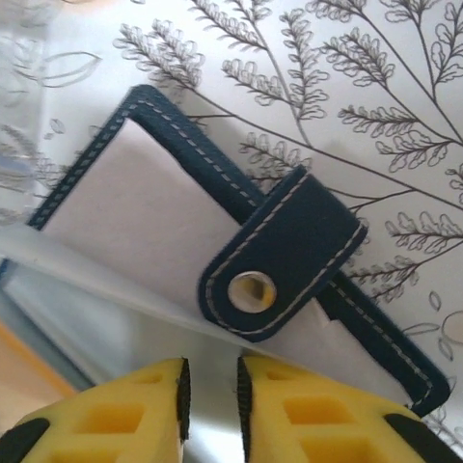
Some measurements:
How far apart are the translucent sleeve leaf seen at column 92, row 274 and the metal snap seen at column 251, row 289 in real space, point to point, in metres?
0.042 metres
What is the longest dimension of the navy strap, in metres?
0.038 metres
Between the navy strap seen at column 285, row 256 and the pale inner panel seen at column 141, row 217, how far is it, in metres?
0.040 metres
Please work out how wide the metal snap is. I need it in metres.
0.010 metres
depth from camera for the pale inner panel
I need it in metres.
0.099 metres
